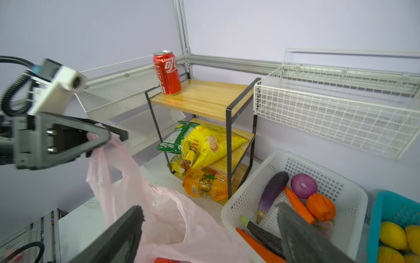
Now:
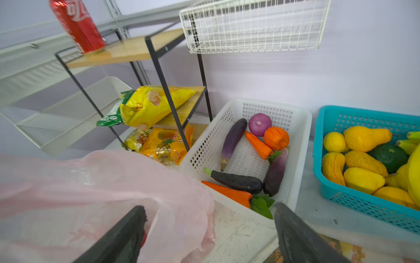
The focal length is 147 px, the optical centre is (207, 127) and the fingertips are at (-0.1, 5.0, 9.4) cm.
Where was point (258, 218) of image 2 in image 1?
out of view
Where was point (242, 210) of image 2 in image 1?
out of view
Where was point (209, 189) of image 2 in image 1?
[244, 243]
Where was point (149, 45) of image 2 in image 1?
[228, 113]
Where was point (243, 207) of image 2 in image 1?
out of view
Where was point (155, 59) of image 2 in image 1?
[229, 124]
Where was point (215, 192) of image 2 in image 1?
[249, 248]
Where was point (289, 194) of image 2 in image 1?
out of view
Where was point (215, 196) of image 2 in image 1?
[250, 253]
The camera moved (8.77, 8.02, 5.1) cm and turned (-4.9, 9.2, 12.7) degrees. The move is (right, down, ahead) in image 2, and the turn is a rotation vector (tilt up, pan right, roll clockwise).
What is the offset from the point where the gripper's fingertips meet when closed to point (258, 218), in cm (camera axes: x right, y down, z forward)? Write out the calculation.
Same point in image 1: out of view, so can't triangulate
Depth by eye ~ 26.6 cm
Right of the camera ~ 9.1 cm
Down from the camera ~ 15.5 cm
Offset = (right, down, depth) - fingertips = (9.1, 15.5, 26.6) - (-0.1, 5.0, 9.4) = (9.2, 10.5, 17.2) cm
Would closing now pinch that exact spot? no
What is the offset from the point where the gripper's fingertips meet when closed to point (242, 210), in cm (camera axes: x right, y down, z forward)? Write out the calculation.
Same point in image 1: out of view, so can't triangulate
Depth by eye ~ 28.0 cm
Right of the camera ~ 6.6 cm
Down from the camera ~ 14.7 cm
Offset = (right, down, depth) - fingertips = (6.6, 14.7, 28.0) - (-0.1, 5.0, 9.4) = (6.7, 9.7, 18.6) cm
Would closing now pinch that exact spot? no
